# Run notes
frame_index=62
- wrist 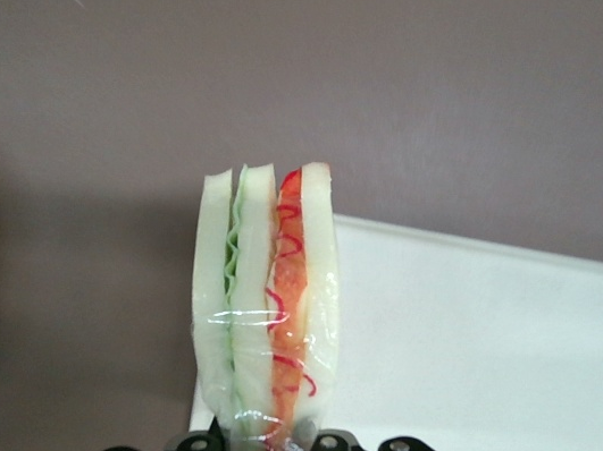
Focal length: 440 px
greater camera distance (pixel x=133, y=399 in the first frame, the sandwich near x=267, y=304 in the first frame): Pixel x=133, y=399 in the first frame.
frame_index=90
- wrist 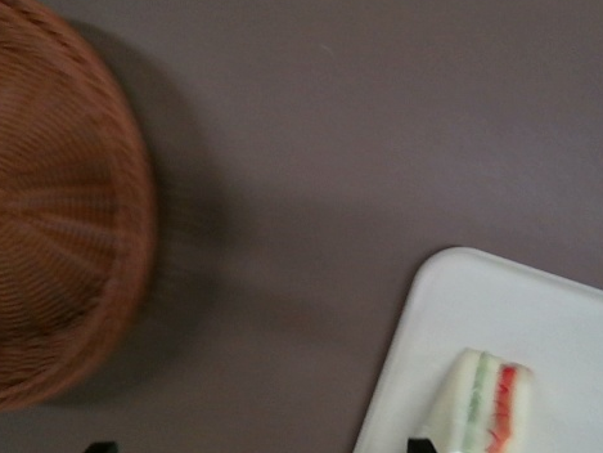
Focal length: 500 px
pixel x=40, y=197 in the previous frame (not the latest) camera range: 0.296 m.
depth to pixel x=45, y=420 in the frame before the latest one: 0.307 m.
